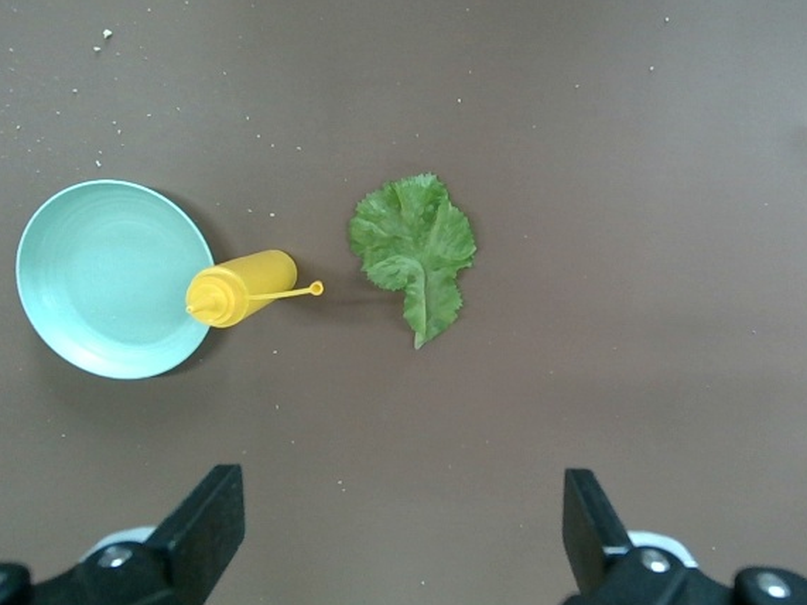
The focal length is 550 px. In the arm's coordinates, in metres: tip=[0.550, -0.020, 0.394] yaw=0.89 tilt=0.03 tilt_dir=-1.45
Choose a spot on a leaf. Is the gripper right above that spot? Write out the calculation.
Leaf: pixel (410, 238)
Where the gripper would land: (437, 289)
Gap right in the image ≈ -0.026 m
Gap up in the image ≈ 0.051 m
Image right, in the arm's axes = (cos(yaw), sin(yaw)) = (cos(0.89), sin(0.89)) = (0.629, 0.777)
Image up, in the arm's axes = (-sin(yaw), cos(yaw)) = (-0.777, 0.629)
Move = gap right × image right + gap up × image up = -0.026 × (0.629, 0.777) + 0.051 × (-0.777, 0.629) = (-0.056, 0.012) m
Goal = tip + move = (0.550, -0.020) + (-0.056, 0.012) = (0.494, -0.008) m
Length of the move = √((-0.056)² + 0.012²) = 0.057 m
Lined up (within 0.02 m)? 0.057 ≥ 0.02, so no
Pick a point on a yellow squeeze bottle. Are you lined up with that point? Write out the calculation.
Yellow squeeze bottle: pixel (225, 293)
Where the gripper would land: (437, 289)
Gap right in the image ≈ -0.154 m
Gap up in the image ≈ 0.019 m
Image right, in the arm's axes = (cos(yaw), sin(yaw)) = (cos(0.89), sin(0.89)) = (0.629, 0.777)
Image up, in the arm's axes = (-sin(yaw), cos(yaw)) = (-0.777, 0.629)
Move = gap right × image right + gap up × image up = -0.154 × (0.629, 0.777) + 0.019 × (-0.777, 0.629) = (-0.112, -0.108) m
Goal = tip + move = (0.550, -0.020) + (-0.112, -0.108) = (0.438, -0.128) m
Length of the move = √((-0.112)² + (-0.108)²) = 0.156 m
Lined up (within 0.02 m)? 0.156 ≥ 0.02, so no
